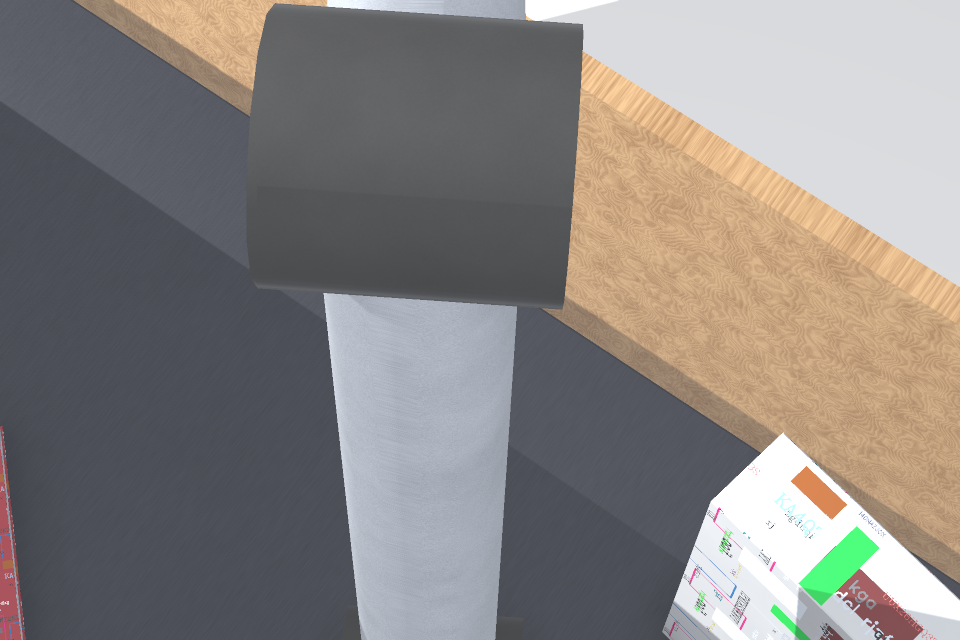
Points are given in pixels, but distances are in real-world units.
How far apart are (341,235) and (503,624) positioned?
0.615 meters

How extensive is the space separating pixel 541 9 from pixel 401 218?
5.396 ft

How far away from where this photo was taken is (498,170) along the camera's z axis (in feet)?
2.269

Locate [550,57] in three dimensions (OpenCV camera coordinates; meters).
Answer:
(0.023, -0.085, 0.704)

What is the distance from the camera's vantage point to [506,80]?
0.697 metres

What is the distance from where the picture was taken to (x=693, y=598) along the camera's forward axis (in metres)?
1.291

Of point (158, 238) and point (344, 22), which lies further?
point (158, 238)

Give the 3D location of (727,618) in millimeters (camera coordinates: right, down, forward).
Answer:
(143, 173, 1263)

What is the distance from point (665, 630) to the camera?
139.7cm

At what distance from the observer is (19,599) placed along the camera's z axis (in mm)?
1410

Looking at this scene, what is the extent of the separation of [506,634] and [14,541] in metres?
0.358

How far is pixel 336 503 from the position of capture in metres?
1.436

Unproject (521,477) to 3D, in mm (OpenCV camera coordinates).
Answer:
(27, 104, 1444)

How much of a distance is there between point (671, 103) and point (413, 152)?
63.25 inches

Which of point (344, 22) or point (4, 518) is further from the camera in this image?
point (4, 518)

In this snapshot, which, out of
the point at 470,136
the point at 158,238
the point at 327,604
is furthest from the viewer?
the point at 158,238

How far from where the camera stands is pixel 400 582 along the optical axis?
1020 mm

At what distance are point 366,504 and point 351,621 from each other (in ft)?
1.085

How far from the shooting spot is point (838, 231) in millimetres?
1235

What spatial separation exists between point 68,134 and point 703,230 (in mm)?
479

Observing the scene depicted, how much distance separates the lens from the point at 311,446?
1.450m

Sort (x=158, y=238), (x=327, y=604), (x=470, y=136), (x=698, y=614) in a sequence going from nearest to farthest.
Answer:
(x=470, y=136)
(x=698, y=614)
(x=327, y=604)
(x=158, y=238)

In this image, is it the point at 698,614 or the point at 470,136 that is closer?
the point at 470,136
